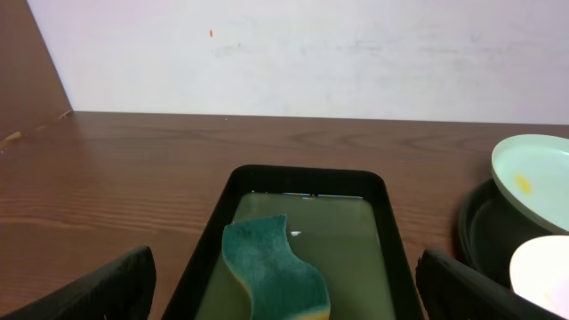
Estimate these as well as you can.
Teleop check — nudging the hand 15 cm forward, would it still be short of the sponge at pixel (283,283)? nope
